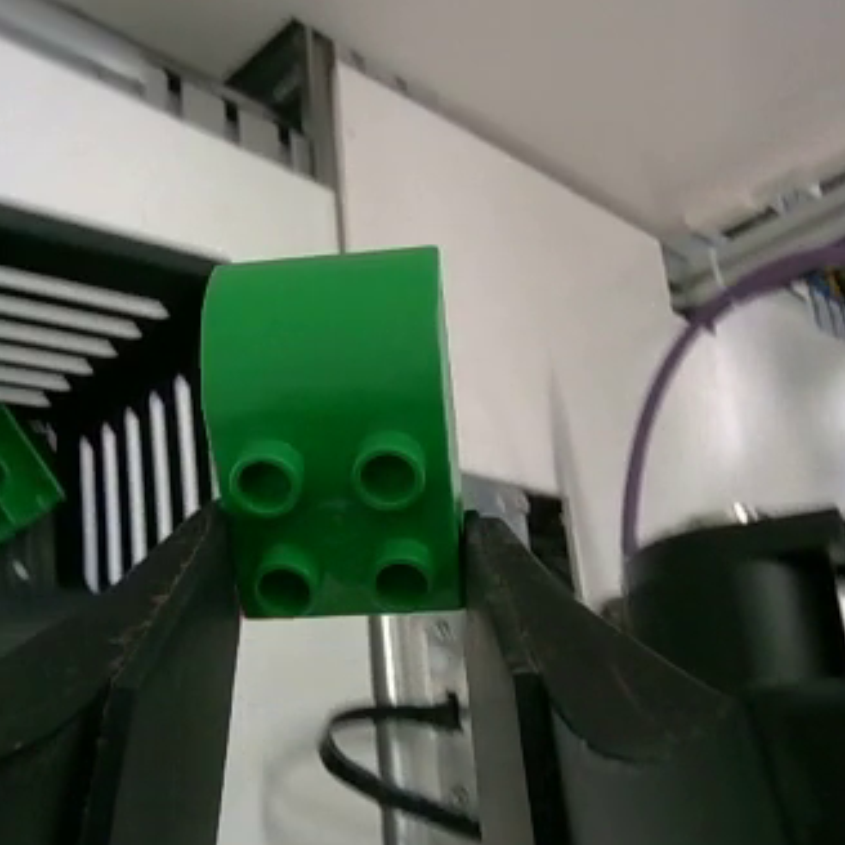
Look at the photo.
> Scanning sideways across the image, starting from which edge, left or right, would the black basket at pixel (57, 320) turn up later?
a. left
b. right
b
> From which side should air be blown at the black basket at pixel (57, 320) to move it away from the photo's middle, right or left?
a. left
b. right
b
